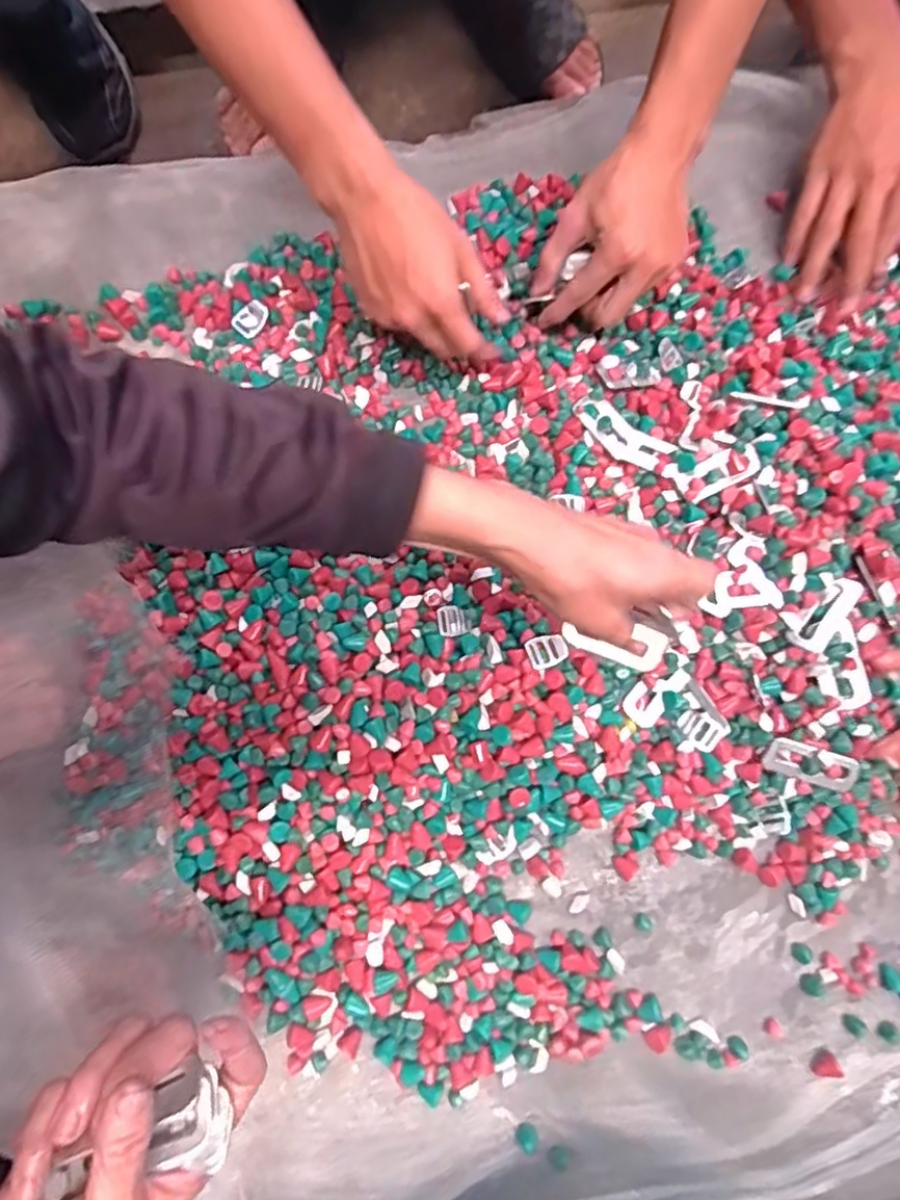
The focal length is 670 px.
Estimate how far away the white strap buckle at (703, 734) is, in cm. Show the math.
Edges: (678, 727), (730, 727)
Real span ≈ 3.7 cm
Span in pixels = 730 - 678 = 52 px
Depth = focal length × real span / span in pixels = 670 × 3.7 / 52 = 47.7 cm
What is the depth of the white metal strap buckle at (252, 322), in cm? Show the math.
Edges: (237, 333), (265, 305)
Real span ≈ 3.0 cm
Span in pixels = √((265 - 237)² + (333 - 305)²) = 40 px
Depth = focal length × real span / span in pixels = 670 × 3.0 / 40 = 50.2 cm
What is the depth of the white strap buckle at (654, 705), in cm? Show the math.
Edges: (680, 668), (635, 725)
Real span ≈ 5.2 cm
Span in pixels = √((680 - 635)² + (725 - 668)²) = 73 px
Depth = focal length × real span / span in pixels = 670 × 5.2 / 73 = 47.7 cm
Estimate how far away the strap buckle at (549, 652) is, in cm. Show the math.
Edges: (528, 659), (565, 643)
Real span ≈ 2.9 cm
Span in pixels = √((565 - 528)² + (659 - 643)²) = 40 px
Depth = focal length × real span / span in pixels = 670 × 2.9 / 40 = 48.6 cm
